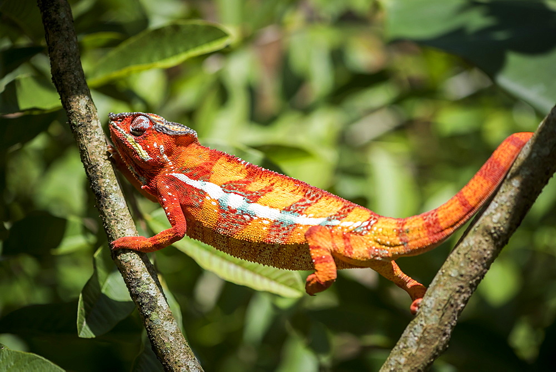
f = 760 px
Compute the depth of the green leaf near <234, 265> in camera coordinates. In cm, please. 47.2 centimeters
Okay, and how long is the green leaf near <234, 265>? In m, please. 0.105 meters
